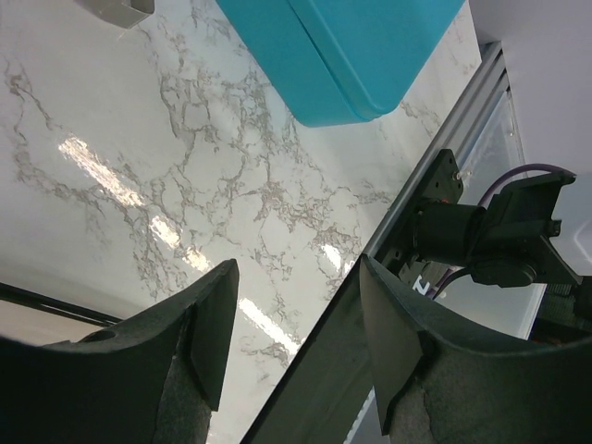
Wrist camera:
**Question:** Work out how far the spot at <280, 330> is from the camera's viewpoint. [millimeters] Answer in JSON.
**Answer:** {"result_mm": 282}

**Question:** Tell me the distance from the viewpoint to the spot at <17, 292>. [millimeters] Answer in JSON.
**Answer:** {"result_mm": 152}

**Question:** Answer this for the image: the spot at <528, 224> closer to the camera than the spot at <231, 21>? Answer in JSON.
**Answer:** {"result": false}

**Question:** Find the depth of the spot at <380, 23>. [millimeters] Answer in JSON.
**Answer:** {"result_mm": 211}

